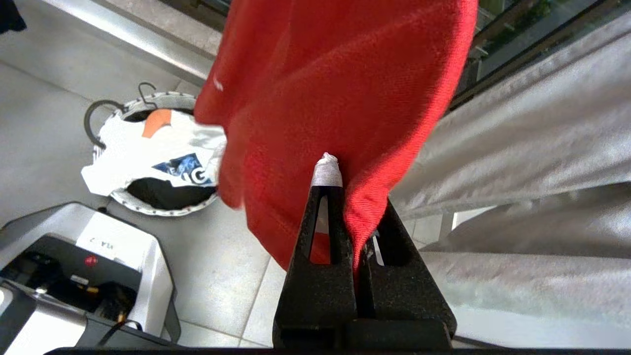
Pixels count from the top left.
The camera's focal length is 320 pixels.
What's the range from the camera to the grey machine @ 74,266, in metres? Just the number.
0.860
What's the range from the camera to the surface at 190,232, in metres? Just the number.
1.194
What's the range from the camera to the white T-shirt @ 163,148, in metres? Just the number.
0.899
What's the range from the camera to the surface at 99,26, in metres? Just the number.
1.218
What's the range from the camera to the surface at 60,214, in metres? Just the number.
0.865
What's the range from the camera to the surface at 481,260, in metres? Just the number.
0.388
